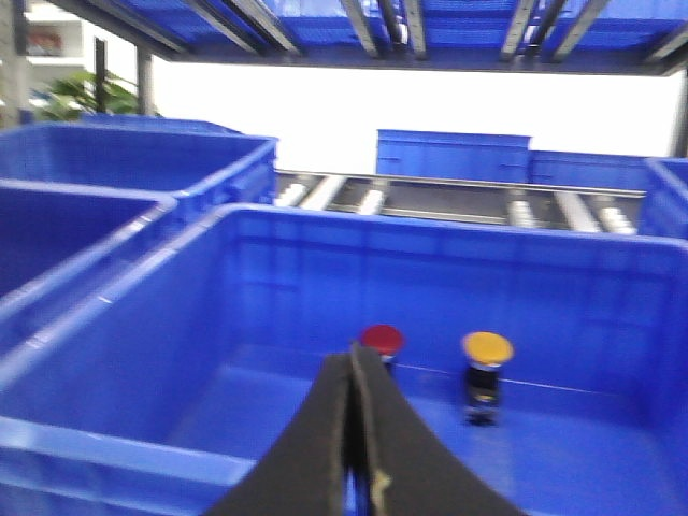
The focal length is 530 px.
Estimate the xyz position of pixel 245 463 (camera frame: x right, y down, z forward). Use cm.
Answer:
(-3.9, 9.0, 21.9)

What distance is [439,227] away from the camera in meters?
0.478

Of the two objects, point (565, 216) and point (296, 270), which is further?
point (565, 216)

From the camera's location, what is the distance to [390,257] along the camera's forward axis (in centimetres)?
49.8

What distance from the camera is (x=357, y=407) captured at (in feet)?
0.297

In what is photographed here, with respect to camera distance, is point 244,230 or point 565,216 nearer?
point 244,230

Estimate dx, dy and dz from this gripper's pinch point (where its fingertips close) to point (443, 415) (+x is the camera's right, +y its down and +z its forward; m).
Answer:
(0.091, 0.123, 0.369)

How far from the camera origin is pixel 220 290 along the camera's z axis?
0.512 metres

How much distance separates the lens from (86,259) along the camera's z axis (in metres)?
0.397

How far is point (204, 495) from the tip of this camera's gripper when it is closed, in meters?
0.141

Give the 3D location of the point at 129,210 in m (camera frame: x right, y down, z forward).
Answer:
(-0.214, -0.036, 0.539)

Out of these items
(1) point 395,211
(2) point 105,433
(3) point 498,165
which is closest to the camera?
(2) point 105,433

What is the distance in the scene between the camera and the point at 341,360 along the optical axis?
0.350 ft

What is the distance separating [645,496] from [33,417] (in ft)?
1.408

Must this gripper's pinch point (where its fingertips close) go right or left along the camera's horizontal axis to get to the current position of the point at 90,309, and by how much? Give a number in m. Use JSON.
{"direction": "left", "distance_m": 0.158}

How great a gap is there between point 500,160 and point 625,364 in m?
1.075

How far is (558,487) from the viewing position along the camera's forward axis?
0.418m

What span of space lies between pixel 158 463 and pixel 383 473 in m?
0.180

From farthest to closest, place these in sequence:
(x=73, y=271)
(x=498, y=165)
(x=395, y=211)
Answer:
(x=498, y=165), (x=395, y=211), (x=73, y=271)

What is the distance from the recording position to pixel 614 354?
0.493 metres

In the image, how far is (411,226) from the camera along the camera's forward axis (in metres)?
0.482

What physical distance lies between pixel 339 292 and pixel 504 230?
0.550 ft

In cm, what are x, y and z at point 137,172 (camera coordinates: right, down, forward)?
(-34.3, -12.3, 89.6)

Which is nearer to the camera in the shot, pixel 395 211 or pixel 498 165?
pixel 395 211

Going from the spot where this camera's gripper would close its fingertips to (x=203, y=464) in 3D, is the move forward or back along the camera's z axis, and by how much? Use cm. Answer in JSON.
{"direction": "forward", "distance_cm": 10.3}

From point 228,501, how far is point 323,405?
2.6 cm

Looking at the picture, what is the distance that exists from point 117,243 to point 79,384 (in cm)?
14.2
